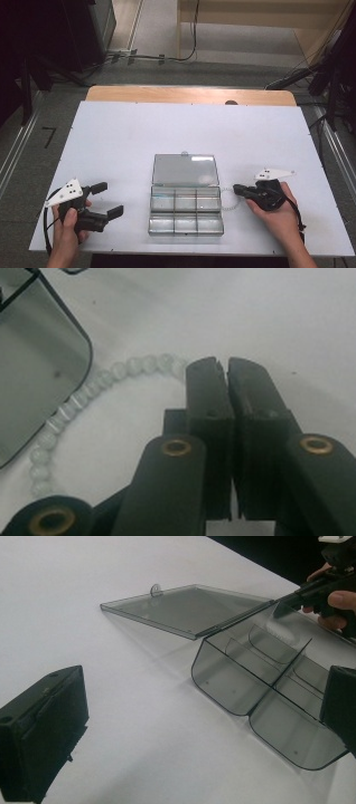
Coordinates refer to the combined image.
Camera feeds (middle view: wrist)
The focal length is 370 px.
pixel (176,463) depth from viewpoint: 3 inches
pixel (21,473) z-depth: 5 inches
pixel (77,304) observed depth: 6 inches
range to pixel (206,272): 6 inches
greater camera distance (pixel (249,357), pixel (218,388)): pixel (249,357)
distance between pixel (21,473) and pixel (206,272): 4 inches
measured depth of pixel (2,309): 6 inches
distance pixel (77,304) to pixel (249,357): 3 inches
